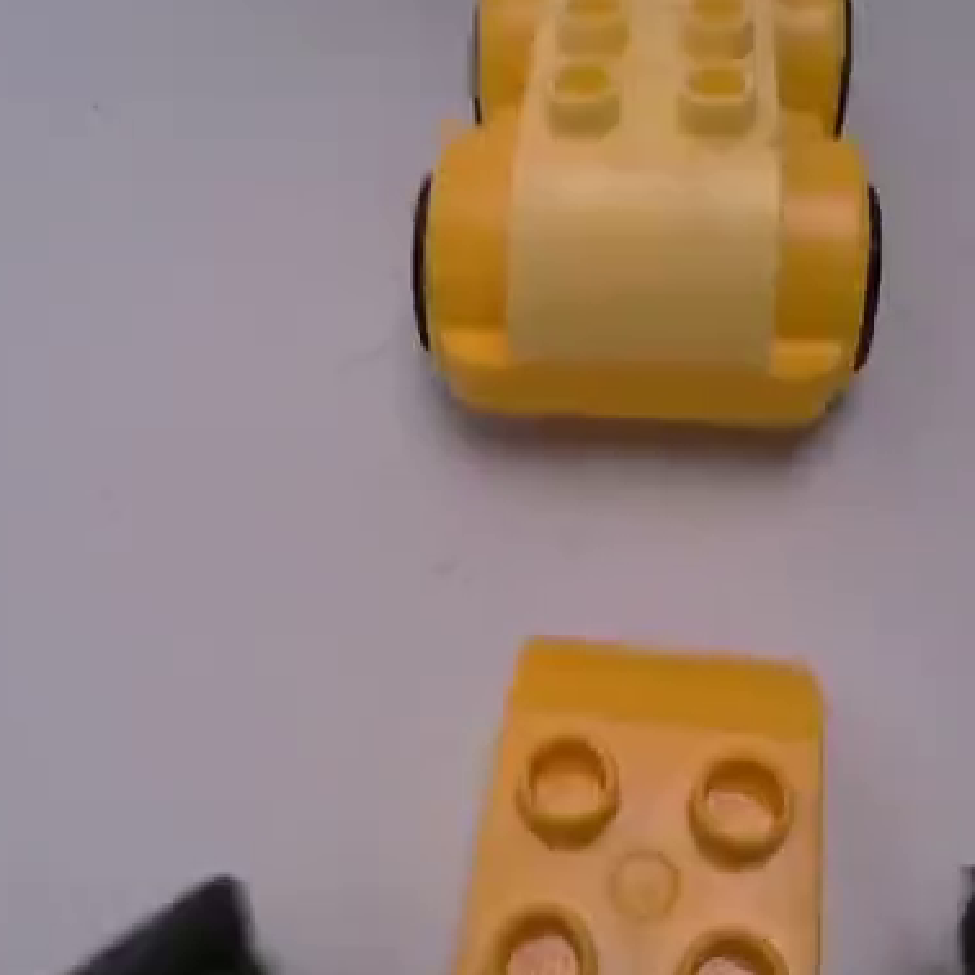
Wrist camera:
In which direction and by how much should the end effector translate sideways to align with the block at (643, 891), in cm?
0.3 to the right

how far up or down should you move the gripper, in its own frame, to line up on the block at (643, 891), in cm?
0.9 up

